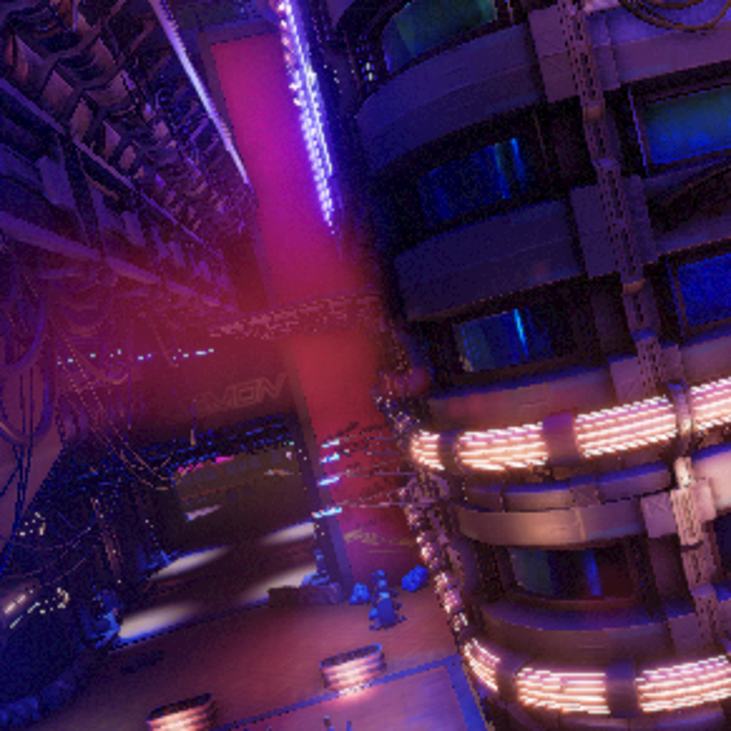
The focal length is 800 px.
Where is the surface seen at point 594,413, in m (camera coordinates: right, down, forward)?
(3.95, 0.82, 13.35)

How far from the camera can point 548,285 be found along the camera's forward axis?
1395 cm

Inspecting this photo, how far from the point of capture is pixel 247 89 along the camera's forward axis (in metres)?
37.0

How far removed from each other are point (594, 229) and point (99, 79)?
9687mm

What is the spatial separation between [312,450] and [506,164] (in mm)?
24351

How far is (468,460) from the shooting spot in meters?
14.7

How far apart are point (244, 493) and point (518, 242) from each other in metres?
65.2

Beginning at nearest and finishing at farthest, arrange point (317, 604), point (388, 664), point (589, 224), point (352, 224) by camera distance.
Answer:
point (589, 224) < point (352, 224) < point (388, 664) < point (317, 604)

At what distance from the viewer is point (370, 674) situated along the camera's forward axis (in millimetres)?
27974

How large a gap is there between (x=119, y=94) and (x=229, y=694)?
22145 mm

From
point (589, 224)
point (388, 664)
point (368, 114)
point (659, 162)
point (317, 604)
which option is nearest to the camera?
point (589, 224)

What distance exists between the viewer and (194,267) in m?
25.8

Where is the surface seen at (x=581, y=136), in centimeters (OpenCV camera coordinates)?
(380, -394, 1375)

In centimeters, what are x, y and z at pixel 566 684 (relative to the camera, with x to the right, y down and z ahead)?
(371, 582, 1414)

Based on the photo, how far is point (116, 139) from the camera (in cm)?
2001

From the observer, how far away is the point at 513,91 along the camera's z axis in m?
13.7

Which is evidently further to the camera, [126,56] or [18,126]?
[126,56]

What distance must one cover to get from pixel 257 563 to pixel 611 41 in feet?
135

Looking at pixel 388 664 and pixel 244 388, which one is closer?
pixel 388 664

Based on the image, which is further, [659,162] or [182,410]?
[182,410]

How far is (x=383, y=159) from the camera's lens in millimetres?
15900

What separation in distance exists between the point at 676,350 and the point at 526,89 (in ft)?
17.0

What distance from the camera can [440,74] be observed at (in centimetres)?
1424
